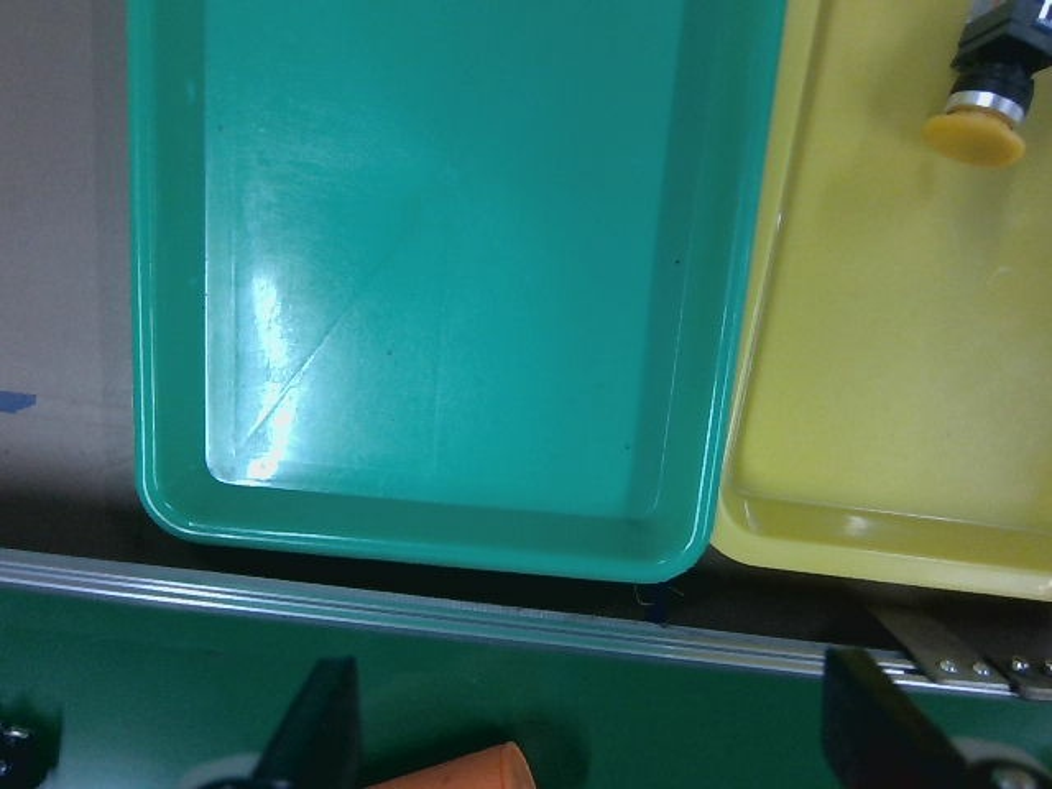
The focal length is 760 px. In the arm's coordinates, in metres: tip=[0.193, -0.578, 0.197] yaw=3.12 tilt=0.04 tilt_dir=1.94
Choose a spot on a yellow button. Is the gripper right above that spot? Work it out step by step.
Yellow button: pixel (965, 135)
Going straight down, the gripper lands at: (549, 458)
Offset right in the image ≈ 0.162 m
Offset up in the image ≈ 0.133 m
Image right, in the arm's axes = (cos(yaw), sin(yaw)) = (cos(3.12), sin(3.12)) = (-1.000, 0.022)
Image up, in the arm's axes = (-sin(yaw), cos(yaw)) = (-0.022, -1.000)
Move = offset right * image right + offset up * image up = 0.162 * (-1.000, 0.022) + 0.133 * (-0.022, -1.000) = (-0.165, -0.129) m
New position = tip + move = (0.193, -0.578) + (-0.165, -0.129) = (0.028, -0.707) m
Distance to move = sqrt((-0.165)^2 + (-0.129)^2) = 0.209 m
Lined up (within 0.02 m)? 0.209 >= 0.02, so no
